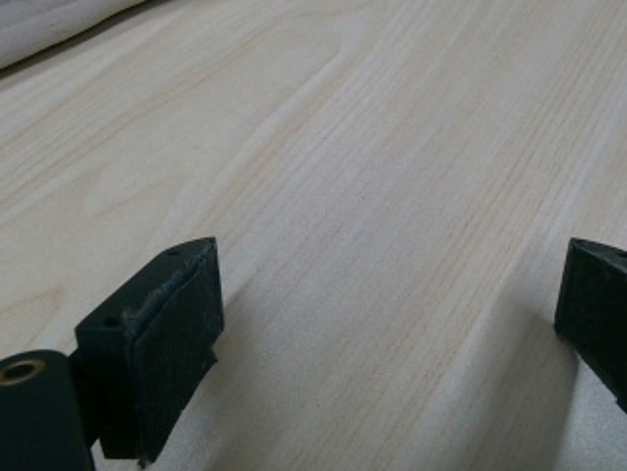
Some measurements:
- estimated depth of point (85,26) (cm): 16.3
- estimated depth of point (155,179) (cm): 12.8
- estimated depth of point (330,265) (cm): 11.1
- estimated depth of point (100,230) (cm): 12.1
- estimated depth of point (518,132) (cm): 12.7
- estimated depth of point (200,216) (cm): 12.1
